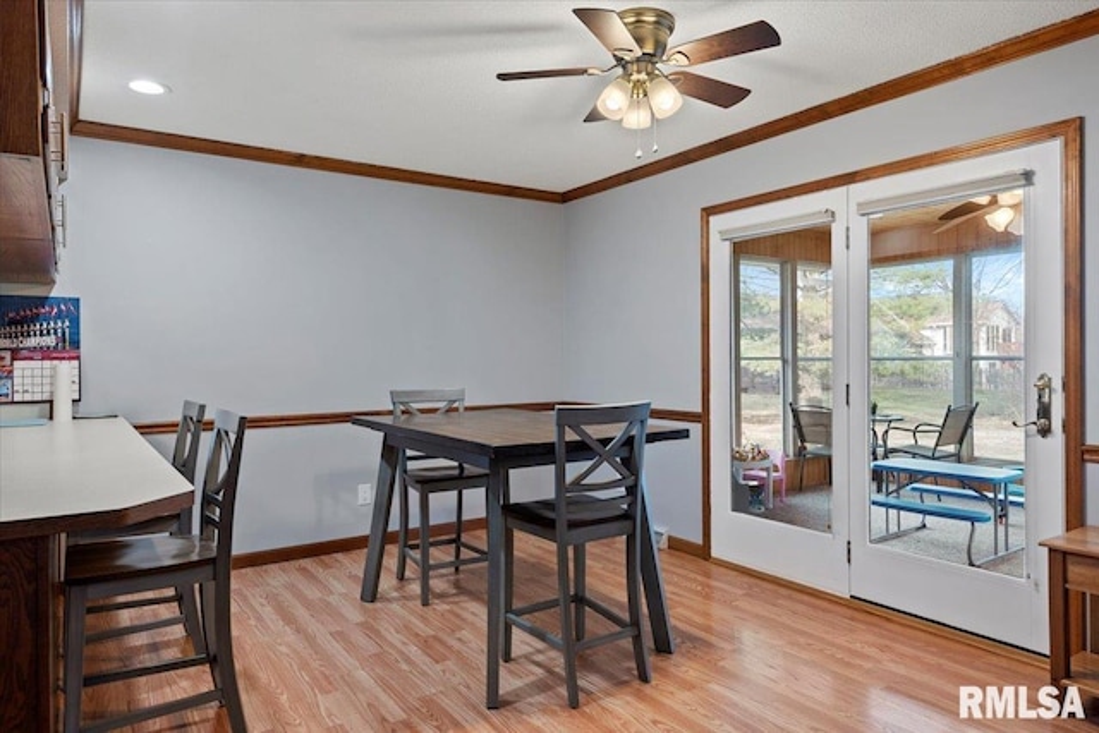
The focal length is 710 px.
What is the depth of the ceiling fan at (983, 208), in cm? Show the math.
Endpoints: (937, 218), (1021, 218)
Physical span ≈ 32.3 cm
Span in the image = 1021 - 937 = 84 px
Distance = focal length · physical span / span in the image = 710 · 32.3 / 84 = 273.0 cm
